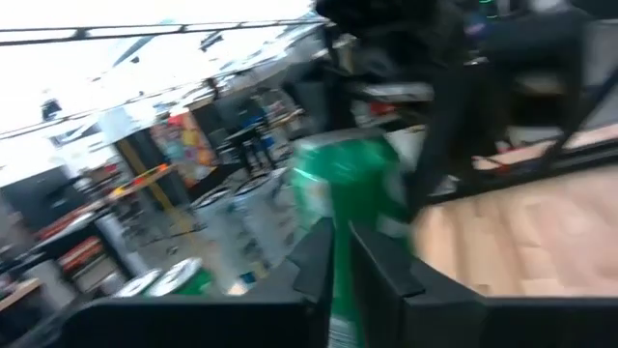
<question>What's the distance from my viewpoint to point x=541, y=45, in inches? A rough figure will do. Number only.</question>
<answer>5</answer>
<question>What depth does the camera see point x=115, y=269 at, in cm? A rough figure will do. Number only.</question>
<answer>314</answer>
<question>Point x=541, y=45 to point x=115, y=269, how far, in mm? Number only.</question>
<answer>3791</answer>
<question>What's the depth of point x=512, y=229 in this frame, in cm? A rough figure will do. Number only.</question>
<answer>55</answer>
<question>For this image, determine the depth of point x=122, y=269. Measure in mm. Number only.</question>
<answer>3089</answer>
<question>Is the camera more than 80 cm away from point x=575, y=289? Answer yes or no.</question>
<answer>no</answer>
